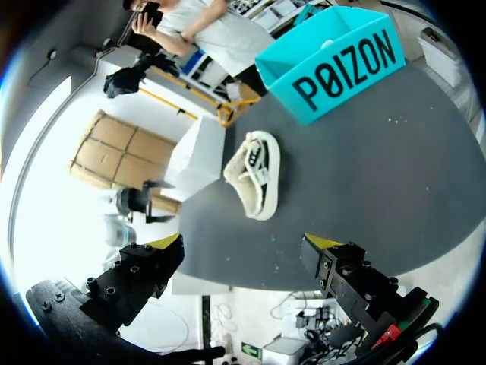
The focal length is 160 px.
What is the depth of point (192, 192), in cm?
76.3
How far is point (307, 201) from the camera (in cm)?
32.1
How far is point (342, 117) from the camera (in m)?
0.31
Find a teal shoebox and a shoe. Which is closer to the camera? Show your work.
Teal shoebox: at (311, 75), depth ≈ 26.7 cm
Shoe: at (252, 171), depth ≈ 36.3 cm
Comparison: 26.7 < 36.3
Answer: teal shoebox
